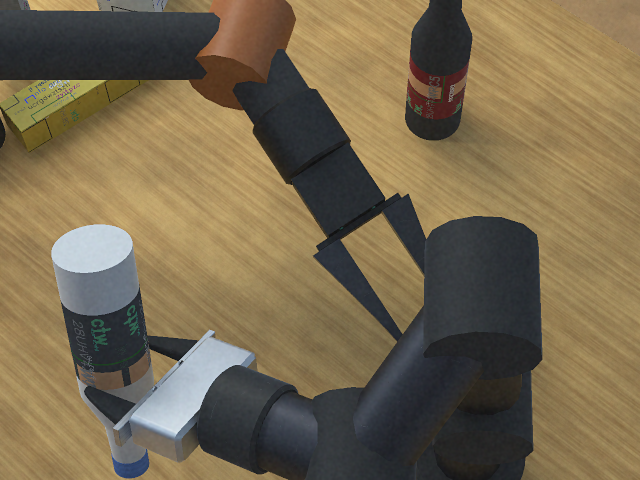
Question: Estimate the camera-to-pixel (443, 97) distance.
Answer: 1.258m

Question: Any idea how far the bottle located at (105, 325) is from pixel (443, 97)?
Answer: 0.485m

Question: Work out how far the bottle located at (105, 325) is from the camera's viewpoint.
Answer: 0.926m

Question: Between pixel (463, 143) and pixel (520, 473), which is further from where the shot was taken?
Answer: pixel (463, 143)

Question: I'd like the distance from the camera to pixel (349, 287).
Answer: 1.096m

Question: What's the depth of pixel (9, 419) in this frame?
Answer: 1.179m

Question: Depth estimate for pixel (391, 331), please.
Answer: 1.092m

